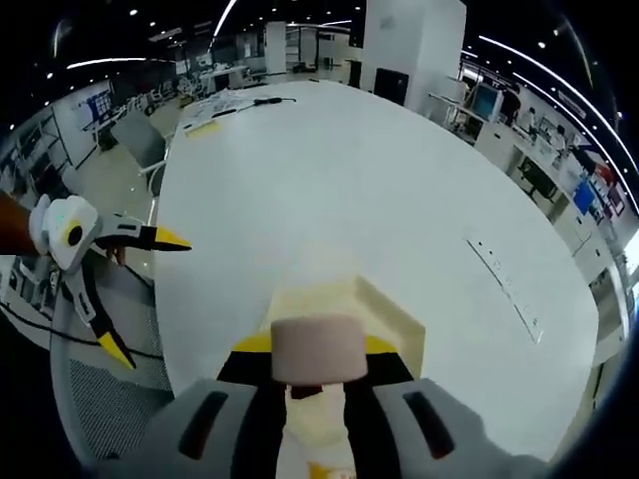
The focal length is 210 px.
How far apart, point to point, are the surface at column 456, row 267 and the surface at column 195, row 125? I need it in centimetres. No need to be exact. Just the number. -> 104
How far apart, point to point, are the surface at column 254, row 91 and the surface at column 403, row 241? I need it in centimetres. No need to be exact. Just the number. -> 138
How far apart, point to point, are the surface at column 335, row 96 and the surface at column 266, row 219? I need it in centimetres. No need to be exact. Just the number. -> 100
Quick one: depth of the surface at column 456, row 267? I need it in centimetres. No need to be exact. Just the number. -> 32
